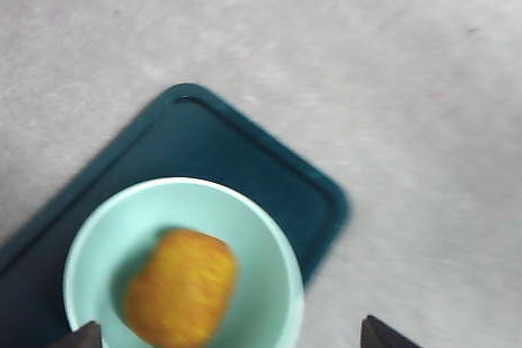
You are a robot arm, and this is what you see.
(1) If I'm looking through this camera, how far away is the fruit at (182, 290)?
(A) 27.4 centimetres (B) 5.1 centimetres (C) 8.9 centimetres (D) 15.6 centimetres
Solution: (A)
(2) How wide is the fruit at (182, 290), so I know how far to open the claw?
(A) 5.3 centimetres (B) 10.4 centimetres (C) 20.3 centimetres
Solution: (A)
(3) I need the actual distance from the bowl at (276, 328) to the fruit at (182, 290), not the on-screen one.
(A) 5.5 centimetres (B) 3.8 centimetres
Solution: (A)
